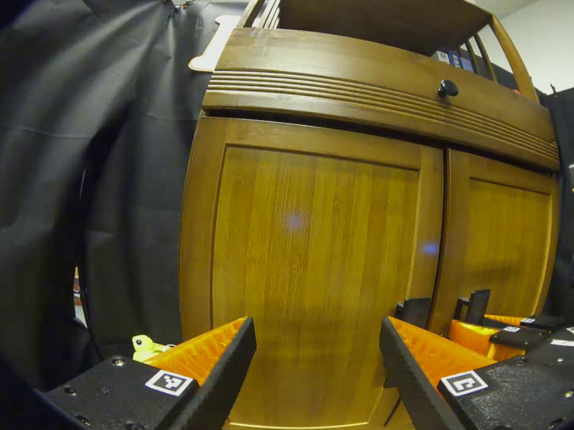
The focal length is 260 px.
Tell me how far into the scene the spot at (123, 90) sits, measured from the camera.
Approx. 50.5 centimetres.
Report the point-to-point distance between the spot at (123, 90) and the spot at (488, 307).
Approx. 86.1 centimetres.
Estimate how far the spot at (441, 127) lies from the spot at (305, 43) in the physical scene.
Approx. 15.7 centimetres.
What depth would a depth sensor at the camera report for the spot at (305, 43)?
Approx. 19.5 centimetres.
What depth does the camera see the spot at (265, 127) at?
Approx. 18.6 centimetres.
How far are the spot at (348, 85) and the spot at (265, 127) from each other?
Approx. 8.3 centimetres.
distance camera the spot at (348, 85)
Approx. 18.8 centimetres.
